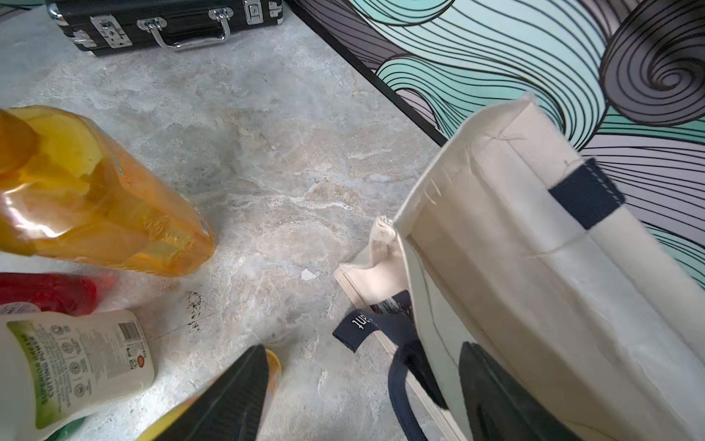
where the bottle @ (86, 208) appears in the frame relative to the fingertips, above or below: Above
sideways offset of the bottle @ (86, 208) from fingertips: Left by 7 inches
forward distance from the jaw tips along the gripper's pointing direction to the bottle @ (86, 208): 3 inches
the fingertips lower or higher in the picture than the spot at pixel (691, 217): Lower
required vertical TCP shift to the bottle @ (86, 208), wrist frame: Up by 1 inch
